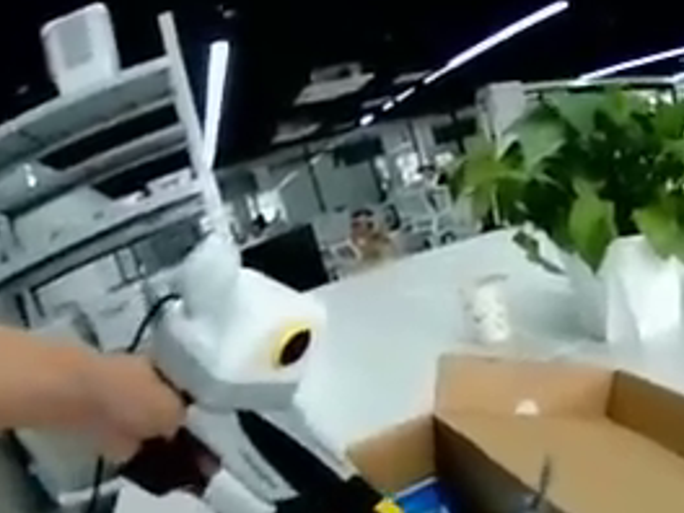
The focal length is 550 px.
**Question:** Determine the additional camera distance of the spot at (237, 180) over the white pot at (641, 288). Use inches. Just the number.
**Answer:** 215.7

**Question:** Determine the additional camera distance of the potted green plant at (628, 195) over the spot at (441, 490). Use inches. Just the number.
**Answer:** 7.3

**Question:** Determine the additional camera distance of the spot at (291, 128) over the spot at (11, 218). Use inches. Just the number.
**Answer:** 115.9

**Question:** Determine the additional camera distance of the spot at (6, 506) over the spot at (76, 496). Use inches. Just the number.
**Answer:** 38.5

**Question:** Tell me the distance from the camera to the spot at (467, 490). Use inches. Just the number.
**Answer:** 11.6

**Question:** Give me the direct distance from the potted green plant at (628, 195) to the white pot at (641, 288). Use inches. Just the number.
**Answer:** 4.7

**Question:** What is the distance between the spot at (237, 180) and the spot at (467, 490), measured point to point? Use inches. Just the number.
**Answer:** 234.6

